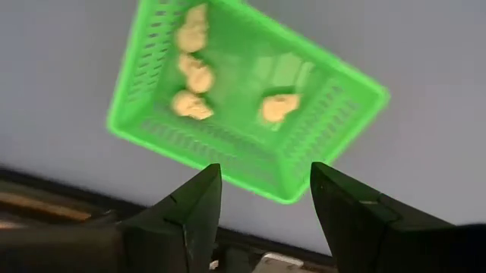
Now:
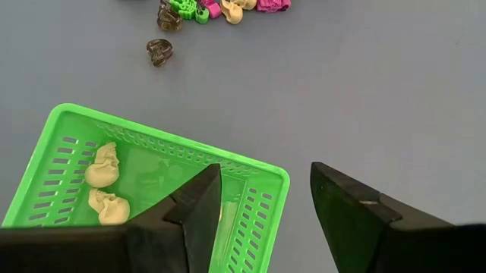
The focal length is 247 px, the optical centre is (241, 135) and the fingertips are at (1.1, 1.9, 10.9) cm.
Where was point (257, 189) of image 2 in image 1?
[343, 89]
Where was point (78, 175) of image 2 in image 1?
[168, 36]
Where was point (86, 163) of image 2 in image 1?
[176, 23]
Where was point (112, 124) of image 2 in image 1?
out of view
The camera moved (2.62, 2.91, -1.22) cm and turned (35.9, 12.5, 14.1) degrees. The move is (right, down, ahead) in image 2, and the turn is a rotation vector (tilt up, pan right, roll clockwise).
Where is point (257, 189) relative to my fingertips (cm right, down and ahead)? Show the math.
In image 1: (343, 89)
Lens distortion: small
With the camera's turn undone = (343, 89) rotated by (-35.9, -12.5, -14.1) degrees = (293, 231)
Shift in y = 231 - 189 = 42 px
Pixels from centre = 231 - 135 = 96 px
Depth = (focal length × move down - pixels from centre × move ahead) / shift = (247 × 2.91 - 96 × (-1.22)) / 42 = (718.77 - (-117.12)) / 42 = 835.89 / 42 = 19.9 cm
Right of the camera = (x - centre x) × depth / focal length = (257 - 241) × 19.9 / 247 = 1.3 cm
Down from the camera = (y - centre y) × depth / focal length = (189 - 135) × 19.9 / 247 = 4.4 cm
From the fingertips = (right, down, depth) - fingertips = (1.3, 4.4, 19.9) - (1.1, 1.9, 10.9) = (0.2, 2.5, 9.0) cm
Between the fingers? no
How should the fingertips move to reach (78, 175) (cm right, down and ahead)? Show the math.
In image 1: (168, 36)
Lens distortion: small
With the camera's turn undone = (168, 36) rotated by (-35.9, -12.5, -14.1) degrees = (102, 224)
Shift in y = 224 - 175 = 49 px
Pixels from centre = 224 - 135 = 89 px
Depth = (focal length × move down - pixels from centre × move ahead) / shift = (247 × 2.91 - 89 × (-1.22)) / 49 = (718.77 - (-108.58)) / 49 = 827.35 / 49 = 16.9 cm
Right of the camera ≈ -11.3 cm
Down from the camera ≈ 2.8 cm
From the fingertips = (right, down, depth) - fingertips = (-11.3, 2.8, 16.9) - (1.1, 1.9, 10.9) = (-12.4, 0.9, 6.0) cm
Between the fingers? no
